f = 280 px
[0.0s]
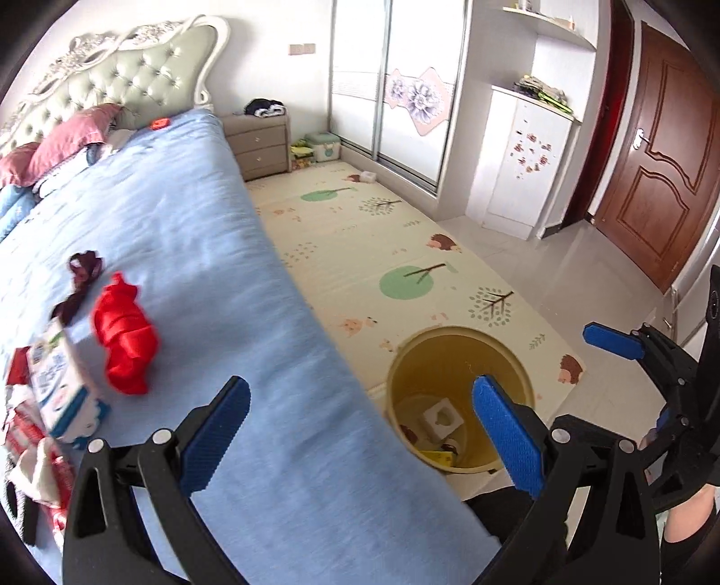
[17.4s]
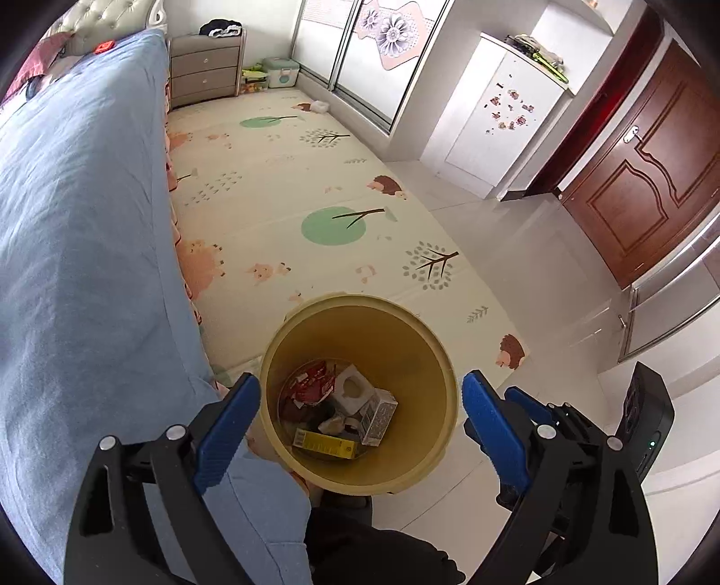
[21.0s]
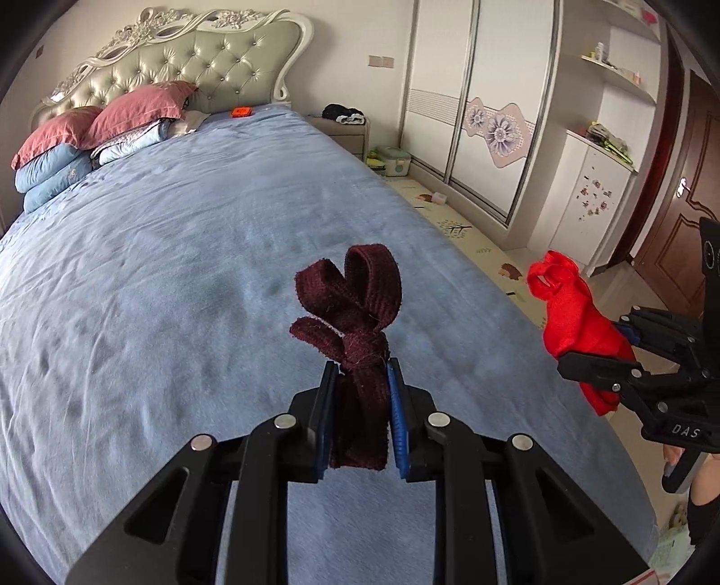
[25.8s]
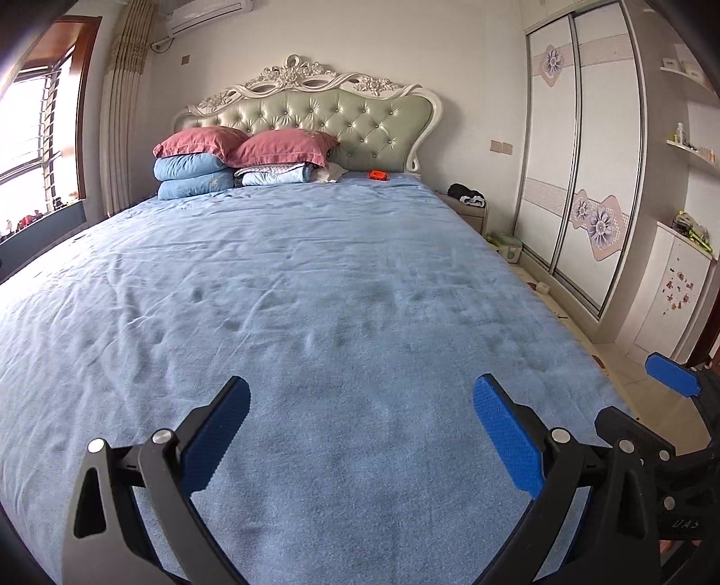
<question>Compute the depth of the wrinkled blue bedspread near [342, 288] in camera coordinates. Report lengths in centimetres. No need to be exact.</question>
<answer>about 38 centimetres</answer>
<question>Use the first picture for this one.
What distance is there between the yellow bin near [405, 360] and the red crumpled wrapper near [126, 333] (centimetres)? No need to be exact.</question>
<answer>about 45 centimetres</answer>
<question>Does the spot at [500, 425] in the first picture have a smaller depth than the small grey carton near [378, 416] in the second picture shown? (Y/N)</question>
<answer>Y</answer>
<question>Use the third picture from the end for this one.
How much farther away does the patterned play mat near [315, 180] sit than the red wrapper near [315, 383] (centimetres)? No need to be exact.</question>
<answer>about 36 centimetres</answer>
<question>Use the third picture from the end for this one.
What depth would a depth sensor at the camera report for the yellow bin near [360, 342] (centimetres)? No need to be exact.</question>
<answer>about 52 centimetres</answer>
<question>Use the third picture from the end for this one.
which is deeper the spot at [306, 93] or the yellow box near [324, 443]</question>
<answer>the spot at [306, 93]</answer>
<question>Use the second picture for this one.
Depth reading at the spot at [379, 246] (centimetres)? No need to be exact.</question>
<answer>about 83 centimetres</answer>
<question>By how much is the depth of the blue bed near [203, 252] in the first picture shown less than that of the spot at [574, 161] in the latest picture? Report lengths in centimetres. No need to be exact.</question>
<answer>90 centimetres</answer>
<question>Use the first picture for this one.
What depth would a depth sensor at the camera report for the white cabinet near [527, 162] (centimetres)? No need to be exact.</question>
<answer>about 99 centimetres</answer>
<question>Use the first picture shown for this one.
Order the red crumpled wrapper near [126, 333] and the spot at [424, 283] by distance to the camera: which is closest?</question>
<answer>the red crumpled wrapper near [126, 333]</answer>
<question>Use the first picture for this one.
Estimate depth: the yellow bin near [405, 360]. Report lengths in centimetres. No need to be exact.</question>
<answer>about 51 centimetres</answer>
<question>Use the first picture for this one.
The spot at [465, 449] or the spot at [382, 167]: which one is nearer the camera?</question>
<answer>the spot at [465, 449]</answer>
